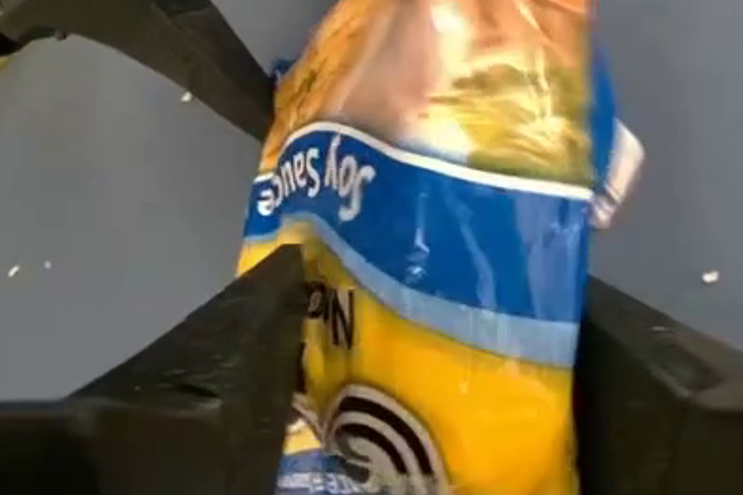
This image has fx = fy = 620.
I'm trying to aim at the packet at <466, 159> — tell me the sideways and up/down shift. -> 0.1 inches right; 1.2 inches up.
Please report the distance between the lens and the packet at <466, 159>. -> About 3.1 inches.
